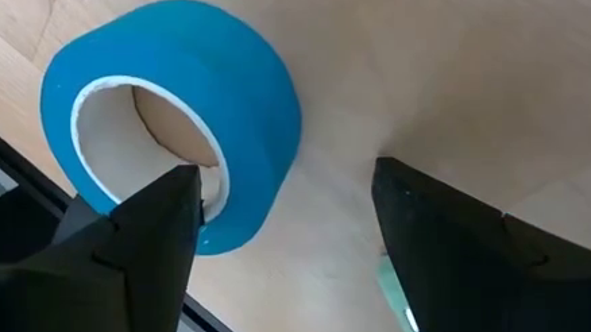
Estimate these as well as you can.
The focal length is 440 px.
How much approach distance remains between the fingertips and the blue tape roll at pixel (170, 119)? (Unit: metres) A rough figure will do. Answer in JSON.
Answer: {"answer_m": 0.02}
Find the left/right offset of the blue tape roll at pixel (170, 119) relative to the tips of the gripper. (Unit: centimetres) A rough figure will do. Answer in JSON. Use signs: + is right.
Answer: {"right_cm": -3}
